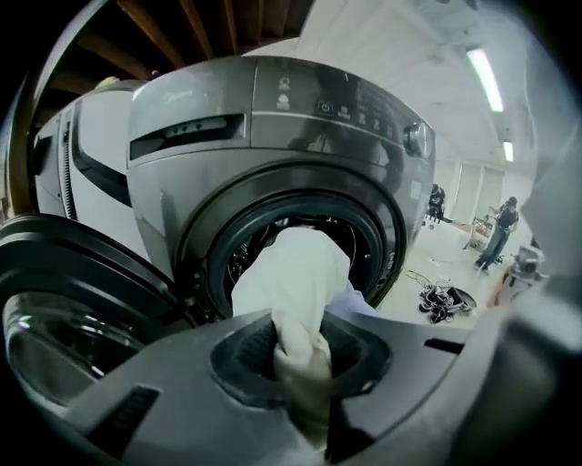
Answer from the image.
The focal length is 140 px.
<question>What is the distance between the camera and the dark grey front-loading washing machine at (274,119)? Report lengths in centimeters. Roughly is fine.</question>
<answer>About 13 cm from the camera.</answer>
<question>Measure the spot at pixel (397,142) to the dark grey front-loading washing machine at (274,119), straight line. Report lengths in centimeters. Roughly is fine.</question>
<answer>Just about 20 cm.</answer>
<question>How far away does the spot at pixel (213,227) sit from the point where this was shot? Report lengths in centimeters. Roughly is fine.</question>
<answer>18 cm.</answer>
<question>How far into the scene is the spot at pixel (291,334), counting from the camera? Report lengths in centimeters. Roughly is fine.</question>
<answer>The spot at pixel (291,334) sits about 8 cm away.</answer>
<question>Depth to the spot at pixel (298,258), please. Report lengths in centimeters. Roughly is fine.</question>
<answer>Estimated at 9 cm.</answer>
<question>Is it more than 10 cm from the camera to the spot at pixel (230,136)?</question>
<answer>yes</answer>
